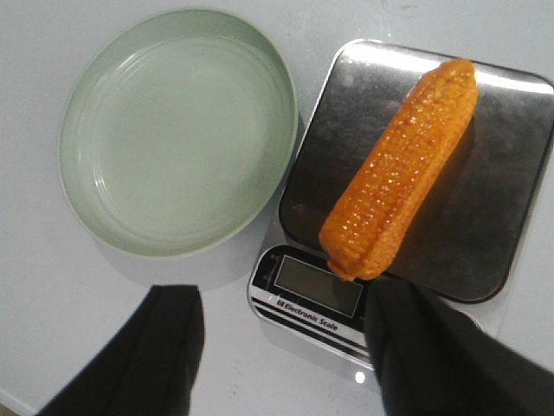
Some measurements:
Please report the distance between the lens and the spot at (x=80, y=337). Close to 33.8cm.
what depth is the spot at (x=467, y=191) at 24.9cm from the camera.
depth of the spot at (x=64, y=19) It's 41.3cm away.
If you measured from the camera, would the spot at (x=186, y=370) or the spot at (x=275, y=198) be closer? It's the spot at (x=186, y=370).
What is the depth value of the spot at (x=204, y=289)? About 31.8cm.
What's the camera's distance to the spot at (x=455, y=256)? Depth: 24.4cm.
